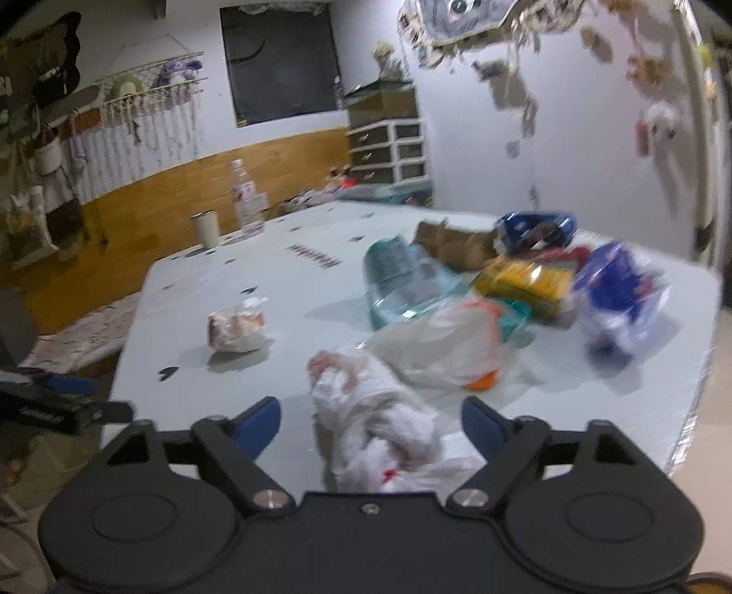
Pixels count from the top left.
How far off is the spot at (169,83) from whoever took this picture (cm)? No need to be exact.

Maybe 112 cm.

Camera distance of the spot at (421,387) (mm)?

Close to 237 mm.

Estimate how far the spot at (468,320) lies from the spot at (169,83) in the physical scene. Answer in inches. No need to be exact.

I get 70 in.

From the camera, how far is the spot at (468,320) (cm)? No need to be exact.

Looks like 23 cm.

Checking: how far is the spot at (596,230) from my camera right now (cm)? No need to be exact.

90 cm, roughly.

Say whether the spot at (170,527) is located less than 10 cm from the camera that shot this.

Yes.

